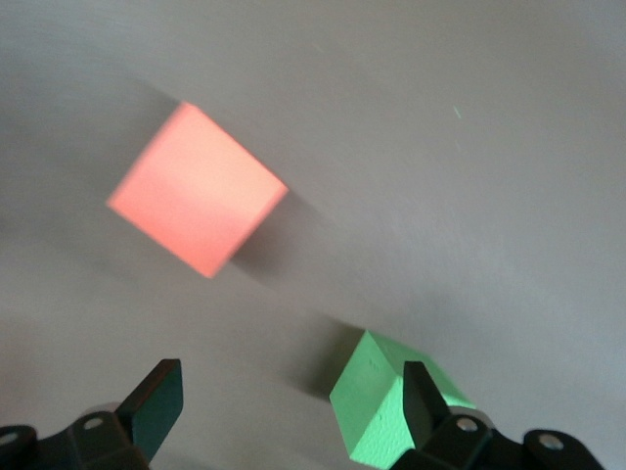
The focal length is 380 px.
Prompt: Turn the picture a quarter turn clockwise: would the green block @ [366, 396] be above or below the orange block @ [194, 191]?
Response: below

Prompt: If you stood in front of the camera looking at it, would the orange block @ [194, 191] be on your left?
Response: no

